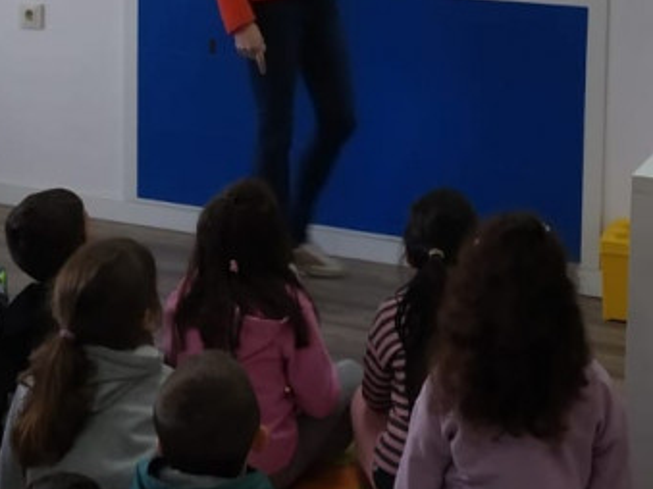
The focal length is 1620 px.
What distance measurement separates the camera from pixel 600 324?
4457 mm

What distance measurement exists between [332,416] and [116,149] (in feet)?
7.01

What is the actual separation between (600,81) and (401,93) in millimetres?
606

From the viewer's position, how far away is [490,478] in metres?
2.48

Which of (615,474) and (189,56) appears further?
(189,56)

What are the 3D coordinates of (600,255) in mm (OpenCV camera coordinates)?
(772, 30, 4571)

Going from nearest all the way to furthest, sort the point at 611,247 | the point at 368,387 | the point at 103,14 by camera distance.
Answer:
the point at 368,387 → the point at 611,247 → the point at 103,14

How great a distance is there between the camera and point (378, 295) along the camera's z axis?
4.65 m

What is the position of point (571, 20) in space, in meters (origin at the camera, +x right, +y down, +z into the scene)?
(0.69, -0.63, 4.52)

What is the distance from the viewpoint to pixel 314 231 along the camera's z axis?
5.02 metres

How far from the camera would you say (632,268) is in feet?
9.22

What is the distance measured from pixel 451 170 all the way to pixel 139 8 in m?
1.16

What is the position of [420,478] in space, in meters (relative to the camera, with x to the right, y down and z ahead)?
(0.15, 0.36, 2.54)

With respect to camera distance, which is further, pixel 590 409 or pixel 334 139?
pixel 334 139

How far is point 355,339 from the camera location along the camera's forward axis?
14.0 ft

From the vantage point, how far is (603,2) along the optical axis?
4470mm

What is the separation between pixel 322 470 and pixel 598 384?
1142 mm

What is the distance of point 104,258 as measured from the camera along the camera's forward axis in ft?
8.65

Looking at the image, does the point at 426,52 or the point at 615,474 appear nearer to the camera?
the point at 615,474

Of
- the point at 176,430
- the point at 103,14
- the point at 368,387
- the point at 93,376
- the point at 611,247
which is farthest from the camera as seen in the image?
the point at 103,14

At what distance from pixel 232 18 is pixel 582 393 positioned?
227 centimetres

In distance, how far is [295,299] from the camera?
315cm

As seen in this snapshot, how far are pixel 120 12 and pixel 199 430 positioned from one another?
325cm
